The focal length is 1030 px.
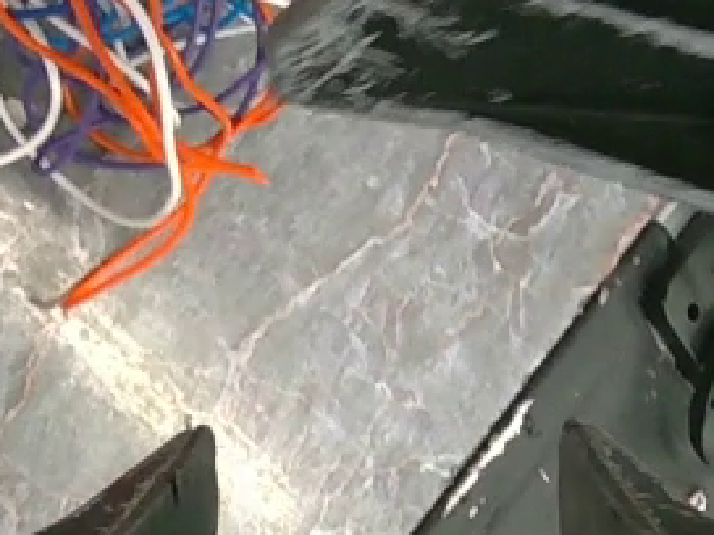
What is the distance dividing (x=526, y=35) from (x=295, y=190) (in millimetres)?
132

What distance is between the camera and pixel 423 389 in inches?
11.22

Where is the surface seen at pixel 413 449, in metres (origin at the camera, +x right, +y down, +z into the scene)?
(0.016, 0.051, 0.283)

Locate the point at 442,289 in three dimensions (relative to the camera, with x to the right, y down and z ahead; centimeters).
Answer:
(2.4, 0.6, 28.9)

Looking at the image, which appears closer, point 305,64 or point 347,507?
point 305,64

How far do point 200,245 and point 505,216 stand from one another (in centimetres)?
9.6

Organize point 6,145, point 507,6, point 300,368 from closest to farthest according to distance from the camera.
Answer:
point 507,6 → point 6,145 → point 300,368

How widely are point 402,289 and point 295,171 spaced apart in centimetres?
4.5

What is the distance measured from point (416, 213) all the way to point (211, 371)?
0.240 feet

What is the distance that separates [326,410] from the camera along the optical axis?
10.58 inches

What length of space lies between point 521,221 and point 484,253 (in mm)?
17

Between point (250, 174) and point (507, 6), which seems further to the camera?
point (250, 174)

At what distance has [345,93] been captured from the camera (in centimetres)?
15.2

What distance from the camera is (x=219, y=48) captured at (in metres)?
0.254

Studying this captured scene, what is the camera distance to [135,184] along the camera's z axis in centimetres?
24.2

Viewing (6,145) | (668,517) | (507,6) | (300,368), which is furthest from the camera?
(300,368)

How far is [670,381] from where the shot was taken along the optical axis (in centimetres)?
33.6

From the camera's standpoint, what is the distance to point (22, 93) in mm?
229

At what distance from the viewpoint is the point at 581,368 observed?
31.5 cm

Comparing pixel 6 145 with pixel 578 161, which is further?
pixel 6 145

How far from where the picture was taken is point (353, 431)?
0.894ft

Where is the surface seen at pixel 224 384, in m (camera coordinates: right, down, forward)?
(-0.032, 0.029, 0.253)
